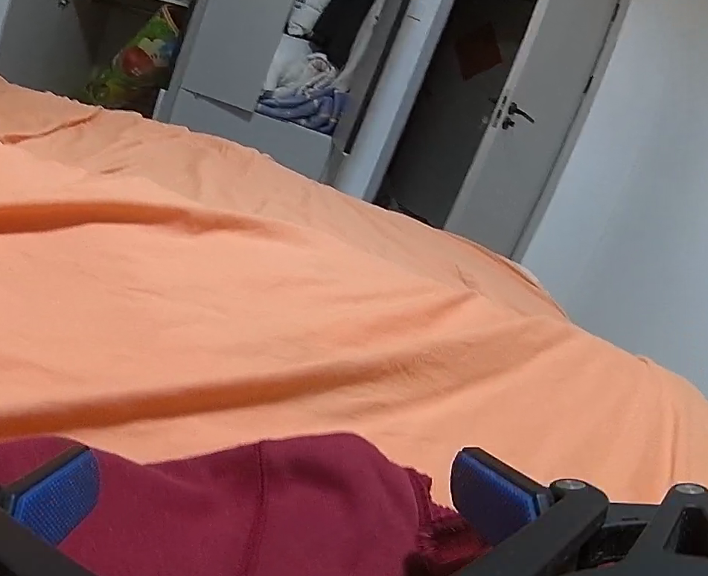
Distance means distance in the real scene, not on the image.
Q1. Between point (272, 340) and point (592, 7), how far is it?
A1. 2.583m.

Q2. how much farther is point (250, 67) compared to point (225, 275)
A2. 2.046m.

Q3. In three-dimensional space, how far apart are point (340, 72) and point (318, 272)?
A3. 2.320m.

